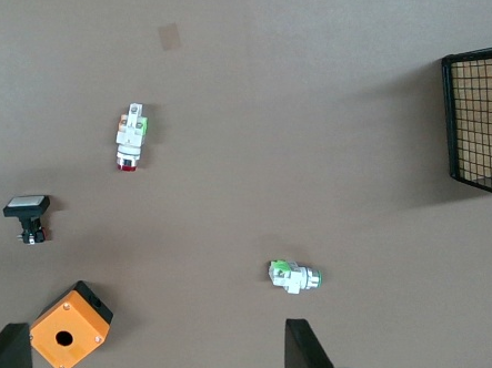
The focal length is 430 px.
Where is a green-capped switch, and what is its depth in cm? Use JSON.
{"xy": [292, 277], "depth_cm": 54.5}
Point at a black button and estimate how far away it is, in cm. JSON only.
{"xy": [30, 215], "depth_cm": 53.4}
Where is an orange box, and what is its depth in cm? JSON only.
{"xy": [69, 325], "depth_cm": 52.6}
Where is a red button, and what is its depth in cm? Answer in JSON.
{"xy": [131, 138], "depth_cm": 51.3}
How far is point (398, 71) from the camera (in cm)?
52.9
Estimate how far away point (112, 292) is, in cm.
58.9
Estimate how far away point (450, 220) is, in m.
0.564
